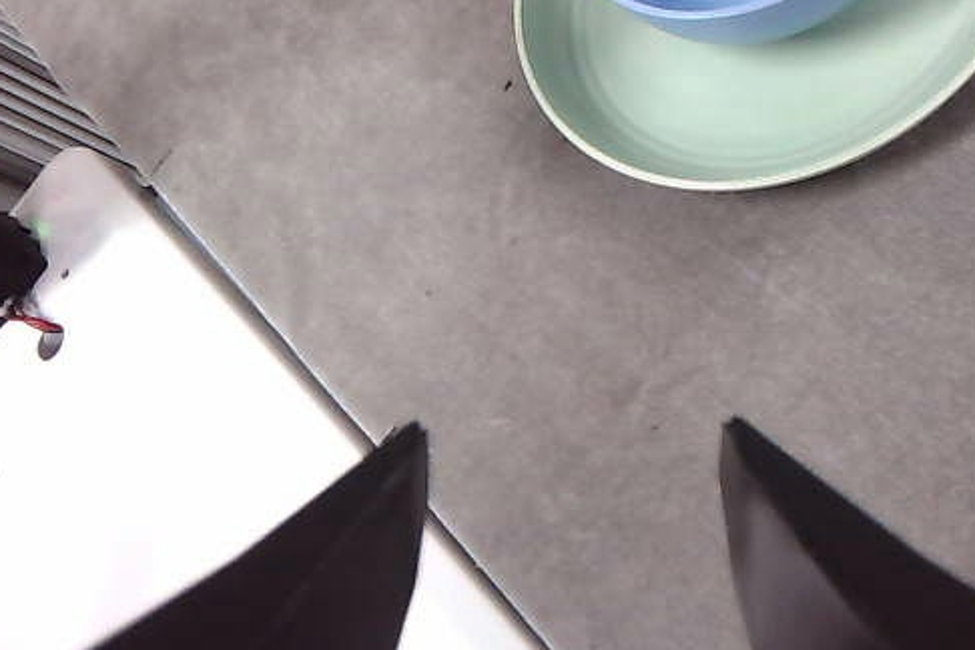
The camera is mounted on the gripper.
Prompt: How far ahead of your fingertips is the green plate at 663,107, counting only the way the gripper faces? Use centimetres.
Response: Estimated 25.2 centimetres.

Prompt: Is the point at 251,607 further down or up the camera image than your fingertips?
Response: The point at 251,607 is further down in the camera image.

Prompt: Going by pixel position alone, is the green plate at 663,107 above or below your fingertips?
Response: In the shot, the green plate at 663,107 is above the fingertips.

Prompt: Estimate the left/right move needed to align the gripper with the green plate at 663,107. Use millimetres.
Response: 37 millimetres to the right or so.

